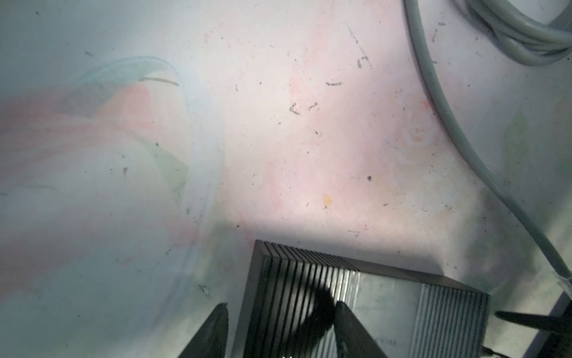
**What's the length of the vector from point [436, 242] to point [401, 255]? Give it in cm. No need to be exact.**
Straight line: 3 cm.

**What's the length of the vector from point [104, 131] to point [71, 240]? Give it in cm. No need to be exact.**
Straight line: 5 cm.

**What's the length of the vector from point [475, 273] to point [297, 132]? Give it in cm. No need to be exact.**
Straight line: 17 cm.

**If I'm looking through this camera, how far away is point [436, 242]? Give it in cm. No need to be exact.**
It's about 14 cm away.

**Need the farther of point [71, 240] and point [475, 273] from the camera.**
Point [475, 273], I'd say.

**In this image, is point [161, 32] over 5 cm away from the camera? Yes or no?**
yes

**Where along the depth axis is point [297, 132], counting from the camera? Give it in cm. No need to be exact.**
I'd say 12 cm.

